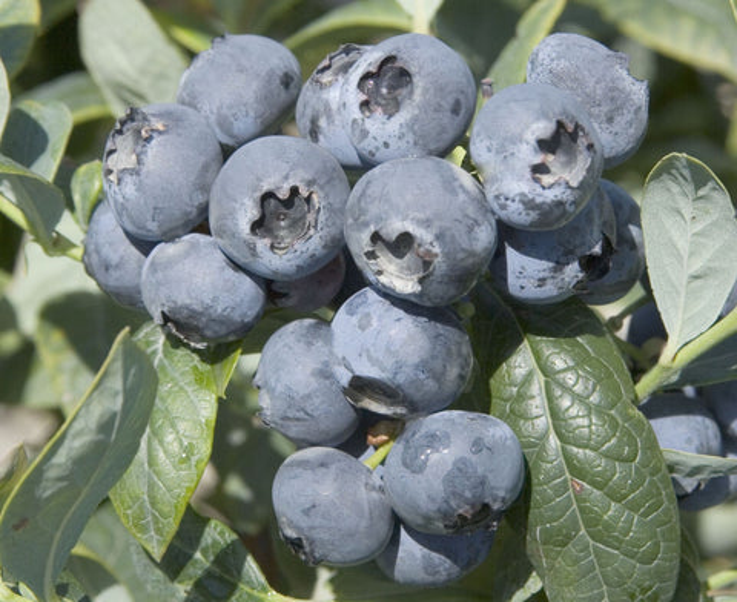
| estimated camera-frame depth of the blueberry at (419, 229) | 0.165 metres |
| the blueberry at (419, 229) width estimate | 0.016 metres |
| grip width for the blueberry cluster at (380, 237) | 0.060 metres |
